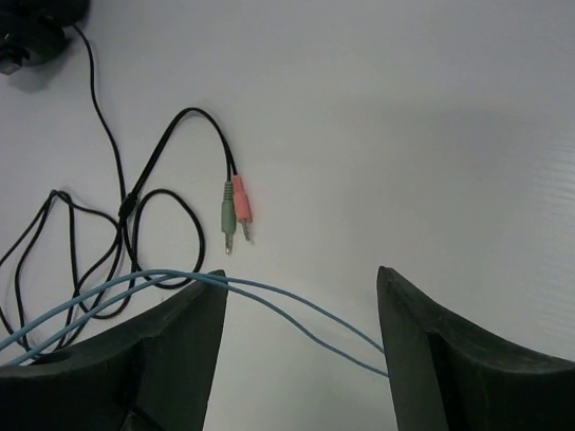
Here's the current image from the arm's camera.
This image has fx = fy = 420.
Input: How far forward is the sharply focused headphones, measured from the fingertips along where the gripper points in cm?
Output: Something like 32.4 cm.
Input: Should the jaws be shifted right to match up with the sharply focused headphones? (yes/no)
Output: no
